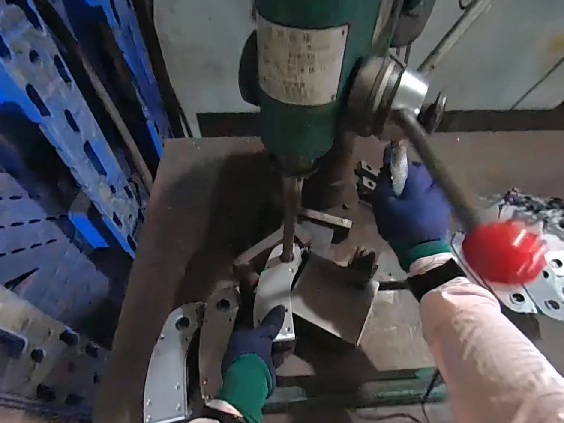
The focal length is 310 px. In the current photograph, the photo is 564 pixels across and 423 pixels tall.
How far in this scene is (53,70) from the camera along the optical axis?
61.3 centimetres

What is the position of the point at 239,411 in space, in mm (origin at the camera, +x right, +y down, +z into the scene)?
(-51, 237, 369)

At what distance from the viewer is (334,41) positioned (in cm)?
23.2

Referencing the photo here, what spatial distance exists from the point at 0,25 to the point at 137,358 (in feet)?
1.970

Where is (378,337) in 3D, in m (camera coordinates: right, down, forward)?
(0.172, 0.225, 0.555)

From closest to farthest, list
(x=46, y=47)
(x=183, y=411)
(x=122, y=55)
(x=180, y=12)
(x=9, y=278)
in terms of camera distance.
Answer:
(x=183, y=411)
(x=46, y=47)
(x=9, y=278)
(x=122, y=55)
(x=180, y=12)

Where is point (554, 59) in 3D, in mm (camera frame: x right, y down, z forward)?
(1116, -623, 1274)

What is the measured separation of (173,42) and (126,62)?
0.305 m

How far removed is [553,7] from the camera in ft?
3.714

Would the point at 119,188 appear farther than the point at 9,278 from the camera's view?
Yes

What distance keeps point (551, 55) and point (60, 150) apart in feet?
5.760

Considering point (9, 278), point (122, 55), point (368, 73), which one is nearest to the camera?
point (368, 73)

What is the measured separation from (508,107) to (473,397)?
162.9cm

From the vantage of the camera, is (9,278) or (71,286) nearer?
(9,278)

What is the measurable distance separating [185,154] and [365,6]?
65.9 cm

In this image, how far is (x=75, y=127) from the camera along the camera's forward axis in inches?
26.94

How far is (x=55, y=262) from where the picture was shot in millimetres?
815

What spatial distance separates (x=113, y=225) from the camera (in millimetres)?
873

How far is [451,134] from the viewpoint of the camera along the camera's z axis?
1.019 meters

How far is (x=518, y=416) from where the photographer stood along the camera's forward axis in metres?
0.267

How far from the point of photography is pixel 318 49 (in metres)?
0.233

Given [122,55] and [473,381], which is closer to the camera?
[473,381]

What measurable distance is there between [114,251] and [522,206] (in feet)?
3.839
